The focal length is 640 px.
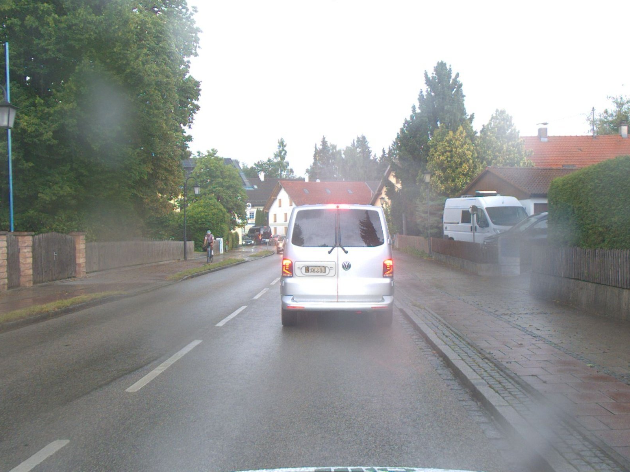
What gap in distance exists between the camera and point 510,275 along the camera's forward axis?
20200 mm

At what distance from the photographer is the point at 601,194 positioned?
1084cm

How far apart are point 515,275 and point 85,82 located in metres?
14.7

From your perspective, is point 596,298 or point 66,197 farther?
point 66,197

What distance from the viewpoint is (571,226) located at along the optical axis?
12.4 m

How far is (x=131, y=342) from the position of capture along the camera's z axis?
9151mm

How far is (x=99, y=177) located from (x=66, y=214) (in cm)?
159

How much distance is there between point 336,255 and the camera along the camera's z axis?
9.80m

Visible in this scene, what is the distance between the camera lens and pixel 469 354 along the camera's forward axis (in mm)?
7552

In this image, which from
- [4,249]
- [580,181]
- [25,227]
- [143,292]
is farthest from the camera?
[25,227]

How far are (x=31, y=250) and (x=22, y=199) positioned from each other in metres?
4.44

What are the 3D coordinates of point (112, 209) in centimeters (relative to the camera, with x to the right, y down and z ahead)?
(-826, -105, 2610)

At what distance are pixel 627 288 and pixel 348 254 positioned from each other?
441 centimetres

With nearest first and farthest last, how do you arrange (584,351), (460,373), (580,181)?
(460,373) → (584,351) → (580,181)

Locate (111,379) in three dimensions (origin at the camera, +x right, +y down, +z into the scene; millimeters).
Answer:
(-2168, 1459, 6840)

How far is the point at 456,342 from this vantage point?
27.4 ft

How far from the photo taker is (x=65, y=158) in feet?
69.0

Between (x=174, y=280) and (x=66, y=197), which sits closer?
(x=66, y=197)

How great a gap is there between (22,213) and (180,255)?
52.3 feet

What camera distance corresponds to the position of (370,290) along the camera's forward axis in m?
9.80

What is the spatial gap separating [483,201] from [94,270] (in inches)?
602

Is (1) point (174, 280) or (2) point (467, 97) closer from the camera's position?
(1) point (174, 280)

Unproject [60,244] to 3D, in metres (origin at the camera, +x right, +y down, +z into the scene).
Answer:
(-7.87, 0.23, 19.85)
